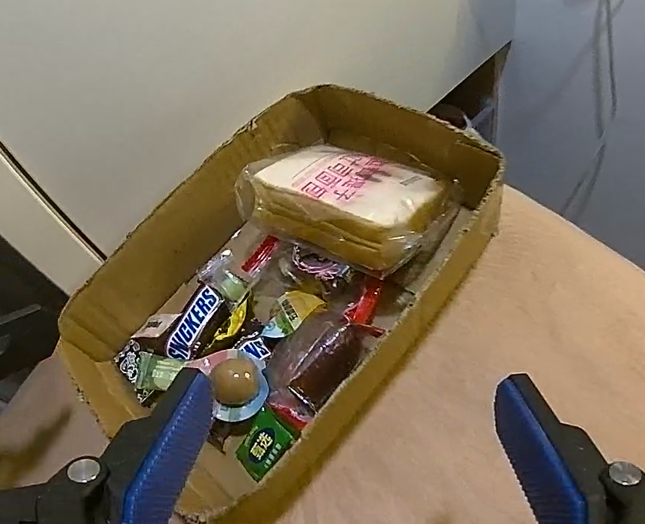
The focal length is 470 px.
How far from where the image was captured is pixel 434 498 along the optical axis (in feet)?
0.685

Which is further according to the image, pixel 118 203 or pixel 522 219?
pixel 118 203

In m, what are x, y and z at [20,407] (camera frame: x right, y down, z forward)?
(-0.244, 0.116, 0.304)

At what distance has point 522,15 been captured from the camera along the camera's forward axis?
1.831 ft

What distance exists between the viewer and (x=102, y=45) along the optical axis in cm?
25.1

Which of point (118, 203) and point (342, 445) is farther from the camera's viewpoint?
point (118, 203)

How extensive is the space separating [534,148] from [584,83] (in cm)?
18.3

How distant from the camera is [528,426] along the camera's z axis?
0.293 feet

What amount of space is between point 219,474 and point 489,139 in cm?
72.1

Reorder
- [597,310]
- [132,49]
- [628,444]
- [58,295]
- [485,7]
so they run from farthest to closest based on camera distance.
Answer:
[485,7], [58,295], [132,49], [597,310], [628,444]

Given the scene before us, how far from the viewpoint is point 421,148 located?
0.295 metres

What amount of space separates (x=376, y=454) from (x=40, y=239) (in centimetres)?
25.7

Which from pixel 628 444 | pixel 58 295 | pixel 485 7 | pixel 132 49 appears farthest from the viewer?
pixel 485 7

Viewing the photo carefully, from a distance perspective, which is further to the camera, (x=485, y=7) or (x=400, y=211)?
(x=485, y=7)

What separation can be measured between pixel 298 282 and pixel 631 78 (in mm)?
539

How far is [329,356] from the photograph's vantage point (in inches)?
9.13

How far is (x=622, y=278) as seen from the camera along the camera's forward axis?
0.804 feet

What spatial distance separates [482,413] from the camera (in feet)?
0.744

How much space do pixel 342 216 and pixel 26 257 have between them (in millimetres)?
221

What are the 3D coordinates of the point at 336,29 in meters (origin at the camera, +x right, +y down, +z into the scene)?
(0.010, -0.208, 0.380)

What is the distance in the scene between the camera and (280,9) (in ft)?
1.080

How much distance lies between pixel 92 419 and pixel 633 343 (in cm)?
34.6

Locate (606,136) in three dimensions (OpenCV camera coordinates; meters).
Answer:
(0.423, -0.189, 0.587)
